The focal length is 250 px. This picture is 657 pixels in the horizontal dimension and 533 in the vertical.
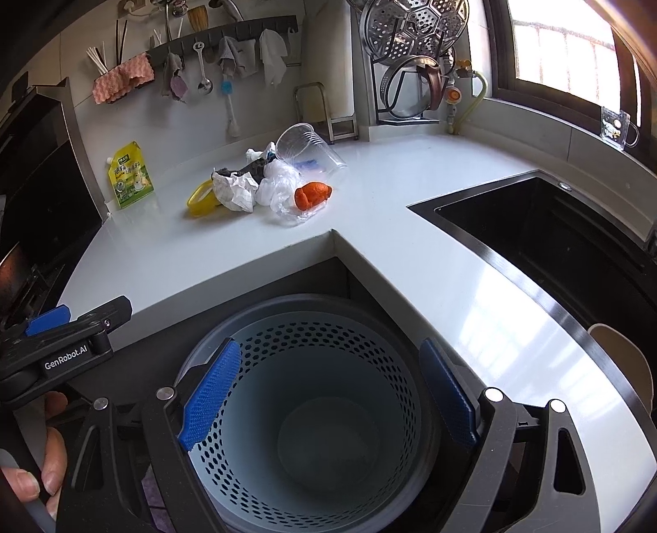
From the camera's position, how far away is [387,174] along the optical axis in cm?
36.9

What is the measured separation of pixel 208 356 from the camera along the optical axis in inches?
10.13

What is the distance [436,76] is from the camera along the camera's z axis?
375mm

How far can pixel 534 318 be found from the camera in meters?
0.15

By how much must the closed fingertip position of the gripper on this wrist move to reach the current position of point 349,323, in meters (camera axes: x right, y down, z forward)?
(0.021, 0.013, 0.151)

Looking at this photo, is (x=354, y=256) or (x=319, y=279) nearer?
(x=354, y=256)

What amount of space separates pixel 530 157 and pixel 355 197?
0.53 meters

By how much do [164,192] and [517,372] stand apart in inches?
29.03

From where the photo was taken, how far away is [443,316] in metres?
0.17

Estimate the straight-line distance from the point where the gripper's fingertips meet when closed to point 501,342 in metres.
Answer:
0.12

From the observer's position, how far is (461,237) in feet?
0.75

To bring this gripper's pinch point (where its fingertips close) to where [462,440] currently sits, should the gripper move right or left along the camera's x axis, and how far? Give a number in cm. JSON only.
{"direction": "right", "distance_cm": 4.2}

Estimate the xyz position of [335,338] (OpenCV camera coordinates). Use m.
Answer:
(0.007, 0.074, 0.312)

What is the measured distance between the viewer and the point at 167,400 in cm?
6.4

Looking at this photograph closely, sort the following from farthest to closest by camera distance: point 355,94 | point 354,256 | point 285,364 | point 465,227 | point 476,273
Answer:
1. point 355,94
2. point 285,364
3. point 465,227
4. point 354,256
5. point 476,273

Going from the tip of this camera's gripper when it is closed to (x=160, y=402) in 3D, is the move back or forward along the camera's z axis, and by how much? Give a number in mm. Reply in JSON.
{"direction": "back", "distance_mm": 67}

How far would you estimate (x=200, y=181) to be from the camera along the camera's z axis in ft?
1.67

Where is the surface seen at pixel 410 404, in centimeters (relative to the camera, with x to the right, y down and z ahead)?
(8.3, 12.8, 22.9)

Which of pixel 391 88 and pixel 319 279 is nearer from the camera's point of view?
pixel 319 279

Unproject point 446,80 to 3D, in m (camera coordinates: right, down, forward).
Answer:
(0.314, -0.534, 0.464)

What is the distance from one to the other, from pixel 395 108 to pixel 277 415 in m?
0.71

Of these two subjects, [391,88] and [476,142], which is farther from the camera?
[476,142]

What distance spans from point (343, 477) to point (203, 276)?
0.37 meters

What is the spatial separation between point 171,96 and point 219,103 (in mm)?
162

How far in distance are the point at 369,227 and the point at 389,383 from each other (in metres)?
0.19

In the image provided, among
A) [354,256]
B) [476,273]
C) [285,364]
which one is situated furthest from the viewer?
[285,364]

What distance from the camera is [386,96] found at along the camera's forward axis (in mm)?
443
